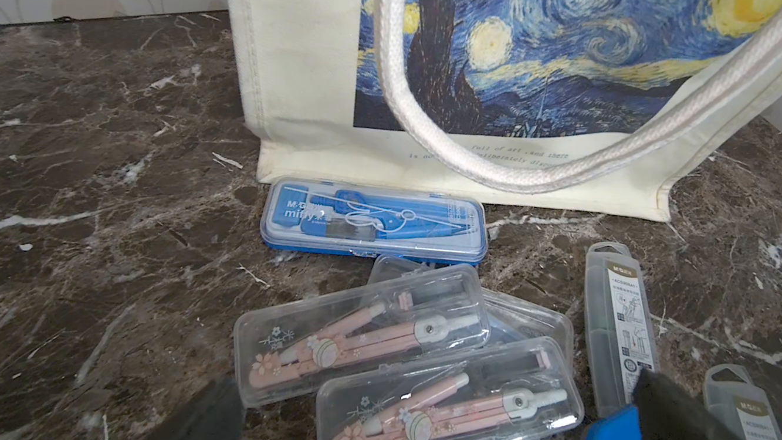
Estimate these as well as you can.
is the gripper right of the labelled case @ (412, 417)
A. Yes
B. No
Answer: A. Yes
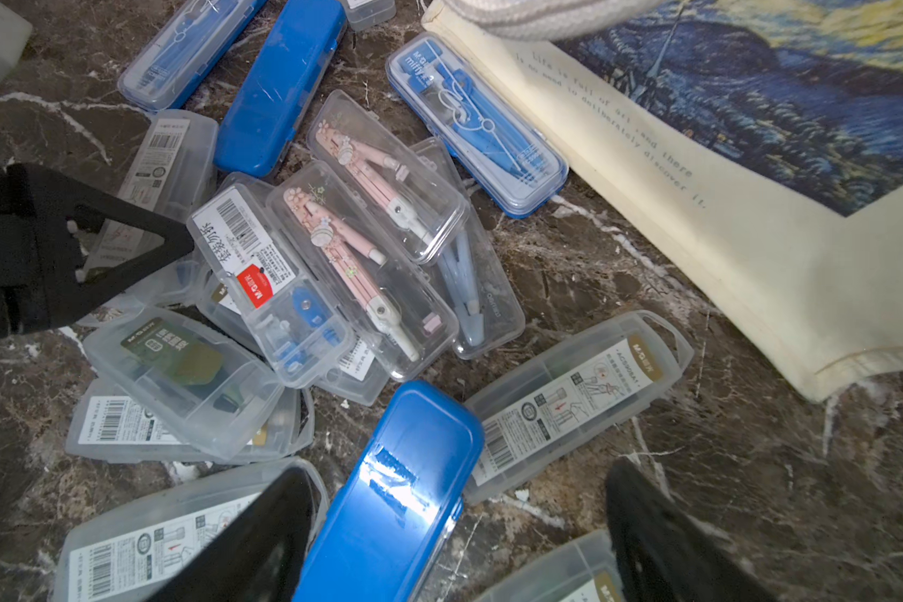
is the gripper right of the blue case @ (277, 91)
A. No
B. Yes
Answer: B. Yes
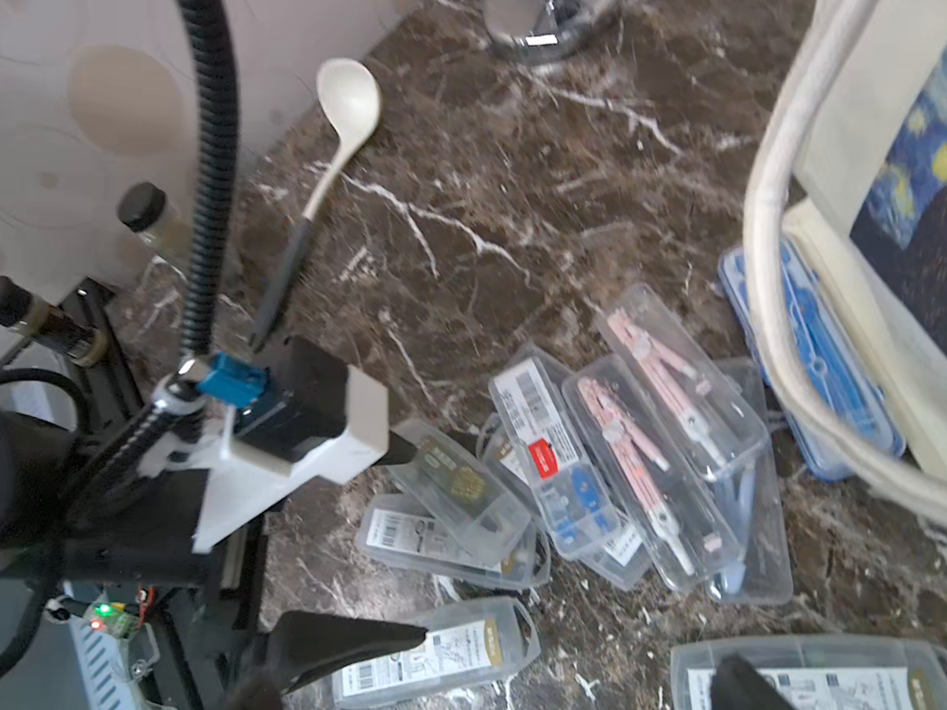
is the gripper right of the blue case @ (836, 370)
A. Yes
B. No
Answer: B. No
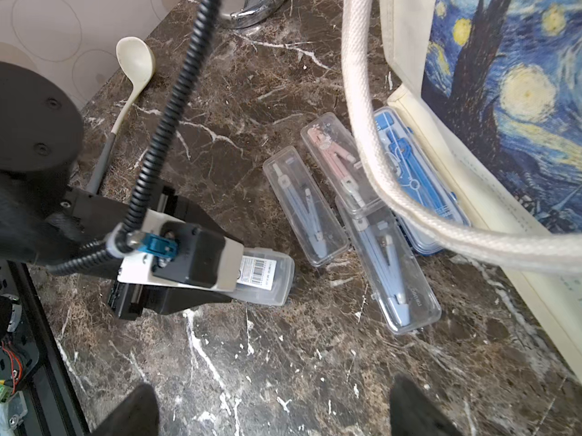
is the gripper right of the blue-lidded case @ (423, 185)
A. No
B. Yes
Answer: A. No
